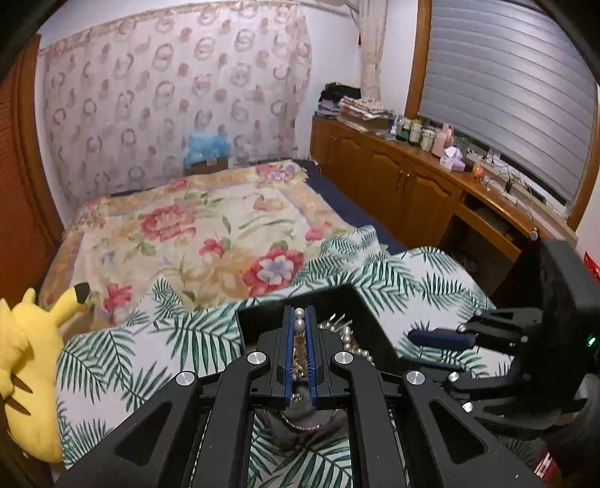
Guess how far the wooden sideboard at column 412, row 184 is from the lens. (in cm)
122.7 cm or so.
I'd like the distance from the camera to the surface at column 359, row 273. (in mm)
337 mm.
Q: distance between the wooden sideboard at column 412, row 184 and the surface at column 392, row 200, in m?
It comes to 0.203 m.
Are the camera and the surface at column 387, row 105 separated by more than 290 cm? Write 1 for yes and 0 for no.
0
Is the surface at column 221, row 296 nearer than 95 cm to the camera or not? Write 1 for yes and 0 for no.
1
